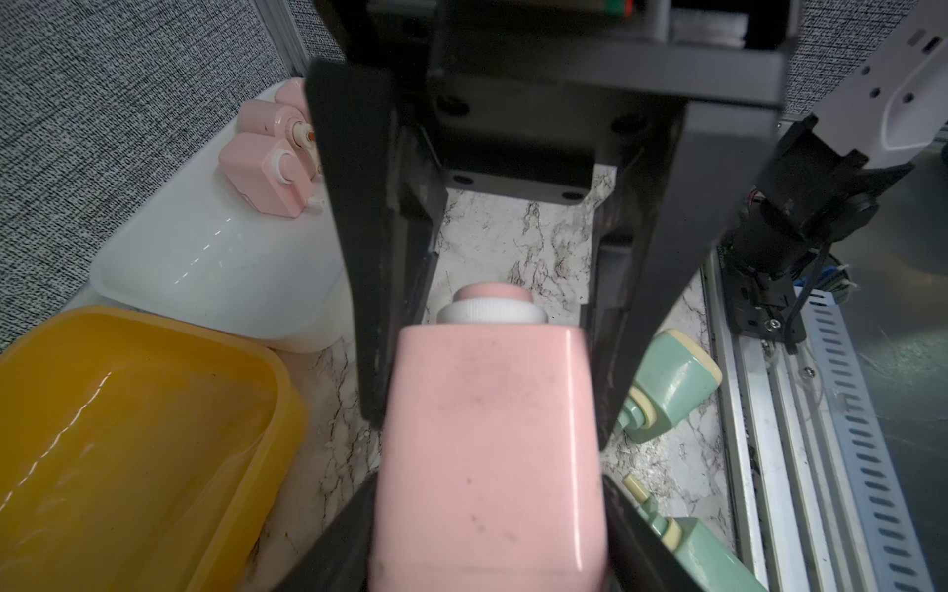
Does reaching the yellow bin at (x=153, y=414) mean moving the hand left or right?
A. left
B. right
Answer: A
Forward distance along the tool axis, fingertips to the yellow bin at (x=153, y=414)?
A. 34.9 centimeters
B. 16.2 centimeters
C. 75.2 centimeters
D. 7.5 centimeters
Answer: B
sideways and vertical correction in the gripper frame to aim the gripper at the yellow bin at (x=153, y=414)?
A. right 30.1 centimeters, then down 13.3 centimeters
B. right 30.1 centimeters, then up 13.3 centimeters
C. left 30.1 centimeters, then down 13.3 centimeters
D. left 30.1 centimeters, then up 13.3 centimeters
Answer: C
